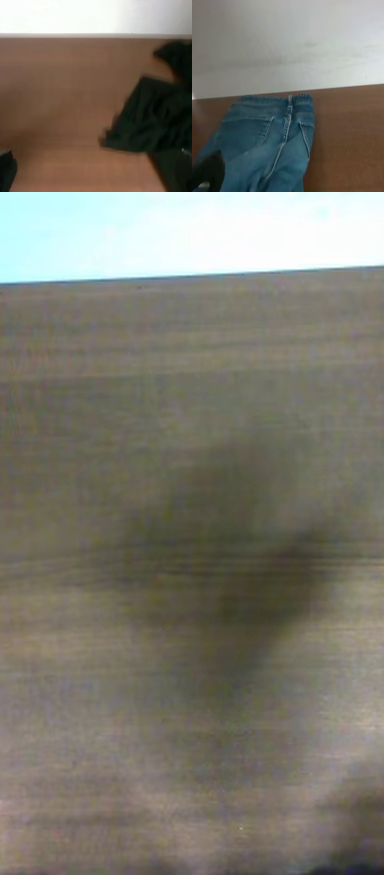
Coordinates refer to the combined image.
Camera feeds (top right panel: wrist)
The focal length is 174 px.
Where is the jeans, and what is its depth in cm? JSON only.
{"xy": [266, 139], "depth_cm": 38.7}
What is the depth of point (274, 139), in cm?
38.8
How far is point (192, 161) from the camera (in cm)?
42.4
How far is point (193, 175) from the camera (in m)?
0.070
